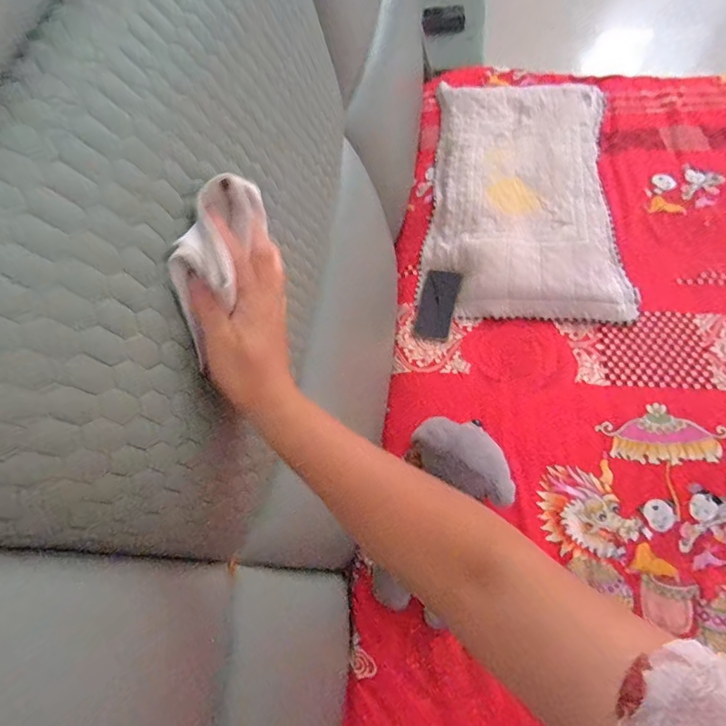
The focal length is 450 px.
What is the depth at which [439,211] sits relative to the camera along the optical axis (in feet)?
3.296

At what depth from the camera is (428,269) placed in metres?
0.966

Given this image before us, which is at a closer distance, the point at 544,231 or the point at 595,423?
the point at 595,423

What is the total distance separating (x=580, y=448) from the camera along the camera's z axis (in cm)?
78.9

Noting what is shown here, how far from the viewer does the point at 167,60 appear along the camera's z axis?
0.308 meters

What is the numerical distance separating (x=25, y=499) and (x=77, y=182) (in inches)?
6.78

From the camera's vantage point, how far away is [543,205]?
3.232 feet

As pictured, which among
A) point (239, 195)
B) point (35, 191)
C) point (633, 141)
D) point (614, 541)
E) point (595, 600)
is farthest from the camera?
point (633, 141)

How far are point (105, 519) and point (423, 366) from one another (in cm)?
67.0

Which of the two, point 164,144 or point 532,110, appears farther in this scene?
point 532,110

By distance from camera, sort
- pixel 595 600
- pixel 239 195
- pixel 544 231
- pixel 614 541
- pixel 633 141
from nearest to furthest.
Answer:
pixel 595 600 < pixel 239 195 < pixel 614 541 < pixel 544 231 < pixel 633 141

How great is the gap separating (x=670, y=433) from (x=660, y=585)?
24.7 cm

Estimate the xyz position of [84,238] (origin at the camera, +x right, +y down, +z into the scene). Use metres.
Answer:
(-0.154, -0.069, 0.250)

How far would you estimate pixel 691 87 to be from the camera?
1.164 metres

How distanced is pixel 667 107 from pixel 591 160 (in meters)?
0.336

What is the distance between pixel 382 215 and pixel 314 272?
1.279ft

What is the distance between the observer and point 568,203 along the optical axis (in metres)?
0.982

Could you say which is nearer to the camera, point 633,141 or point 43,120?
point 43,120

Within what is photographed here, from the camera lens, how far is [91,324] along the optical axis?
0.823 feet

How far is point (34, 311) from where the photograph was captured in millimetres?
228

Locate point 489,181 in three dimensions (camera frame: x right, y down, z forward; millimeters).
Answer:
(285, -409, 1015)

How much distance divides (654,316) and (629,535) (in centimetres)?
41.4

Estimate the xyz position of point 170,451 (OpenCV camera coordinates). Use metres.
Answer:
(-0.134, 0.062, 0.315)
